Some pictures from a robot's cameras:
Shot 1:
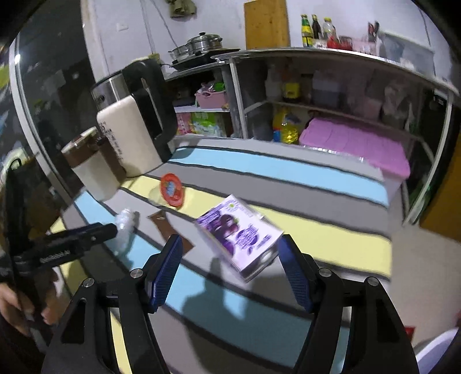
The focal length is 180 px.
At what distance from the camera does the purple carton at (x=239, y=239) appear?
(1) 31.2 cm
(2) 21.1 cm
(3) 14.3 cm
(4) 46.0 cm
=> (3) 14.3 cm
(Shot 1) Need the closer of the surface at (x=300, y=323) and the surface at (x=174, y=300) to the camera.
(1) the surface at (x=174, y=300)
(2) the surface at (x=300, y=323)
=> (2) the surface at (x=300, y=323)
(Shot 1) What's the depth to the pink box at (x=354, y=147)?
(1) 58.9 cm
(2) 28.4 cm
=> (1) 58.9 cm
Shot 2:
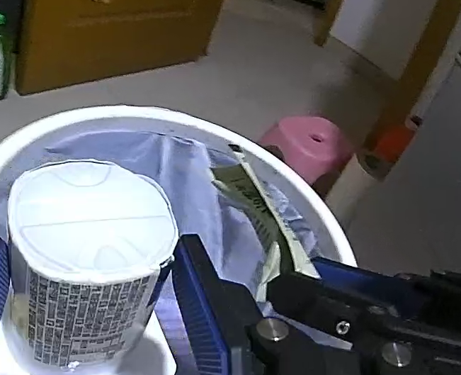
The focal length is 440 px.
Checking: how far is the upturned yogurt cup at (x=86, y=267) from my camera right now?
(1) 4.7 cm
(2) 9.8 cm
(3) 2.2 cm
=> (2) 9.8 cm
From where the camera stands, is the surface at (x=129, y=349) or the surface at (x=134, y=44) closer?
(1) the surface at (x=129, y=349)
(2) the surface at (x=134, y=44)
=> (1) the surface at (x=129, y=349)
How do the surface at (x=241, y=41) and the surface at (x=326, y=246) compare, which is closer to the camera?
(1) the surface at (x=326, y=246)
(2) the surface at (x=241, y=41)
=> (1) the surface at (x=326, y=246)
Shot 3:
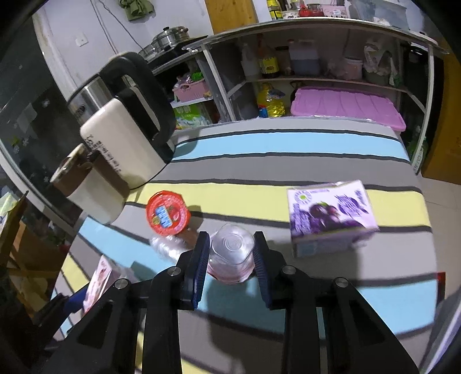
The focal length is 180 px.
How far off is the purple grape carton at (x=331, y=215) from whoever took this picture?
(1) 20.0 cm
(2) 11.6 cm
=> (2) 11.6 cm
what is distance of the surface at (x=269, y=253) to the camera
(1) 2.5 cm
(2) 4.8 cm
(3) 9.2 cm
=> (3) 9.2 cm
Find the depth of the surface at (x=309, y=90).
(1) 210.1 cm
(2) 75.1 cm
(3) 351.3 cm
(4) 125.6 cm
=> (2) 75.1 cm
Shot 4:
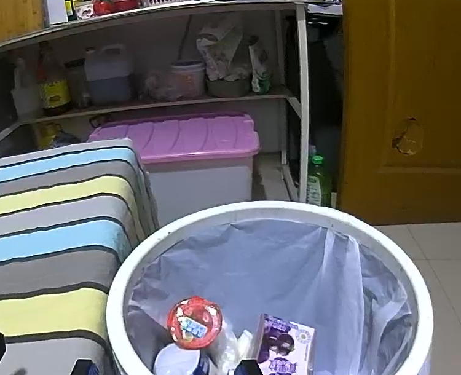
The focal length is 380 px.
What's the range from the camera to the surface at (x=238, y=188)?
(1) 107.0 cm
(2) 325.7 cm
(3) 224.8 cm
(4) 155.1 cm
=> (1) 107.0 cm
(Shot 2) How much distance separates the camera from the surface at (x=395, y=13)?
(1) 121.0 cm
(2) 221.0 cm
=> (2) 221.0 cm
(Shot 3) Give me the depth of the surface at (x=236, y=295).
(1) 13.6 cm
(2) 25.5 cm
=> (1) 13.6 cm
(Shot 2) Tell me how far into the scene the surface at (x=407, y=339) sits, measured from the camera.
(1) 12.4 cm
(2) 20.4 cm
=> (1) 12.4 cm
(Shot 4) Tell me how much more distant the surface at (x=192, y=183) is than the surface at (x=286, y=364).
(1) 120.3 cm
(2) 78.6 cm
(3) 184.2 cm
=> (2) 78.6 cm
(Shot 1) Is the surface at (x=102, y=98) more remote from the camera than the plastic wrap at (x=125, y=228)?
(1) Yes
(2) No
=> (1) Yes
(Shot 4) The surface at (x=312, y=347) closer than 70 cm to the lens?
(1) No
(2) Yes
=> (2) Yes
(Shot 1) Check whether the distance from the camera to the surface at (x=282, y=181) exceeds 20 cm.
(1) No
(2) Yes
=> (2) Yes
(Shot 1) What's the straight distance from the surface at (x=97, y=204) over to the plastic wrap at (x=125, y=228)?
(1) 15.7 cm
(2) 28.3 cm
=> (1) 15.7 cm
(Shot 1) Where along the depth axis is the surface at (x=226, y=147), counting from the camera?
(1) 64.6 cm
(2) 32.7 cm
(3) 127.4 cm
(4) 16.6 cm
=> (2) 32.7 cm
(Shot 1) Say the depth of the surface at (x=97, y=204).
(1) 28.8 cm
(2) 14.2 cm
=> (1) 28.8 cm
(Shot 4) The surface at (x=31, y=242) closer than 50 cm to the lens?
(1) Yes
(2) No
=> (1) Yes
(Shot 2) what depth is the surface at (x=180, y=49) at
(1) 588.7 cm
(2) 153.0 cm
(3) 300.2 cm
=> (2) 153.0 cm
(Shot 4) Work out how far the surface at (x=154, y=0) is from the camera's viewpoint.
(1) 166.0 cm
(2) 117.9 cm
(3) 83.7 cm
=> (2) 117.9 cm
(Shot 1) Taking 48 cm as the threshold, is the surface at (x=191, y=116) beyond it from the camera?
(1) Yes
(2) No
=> (1) Yes
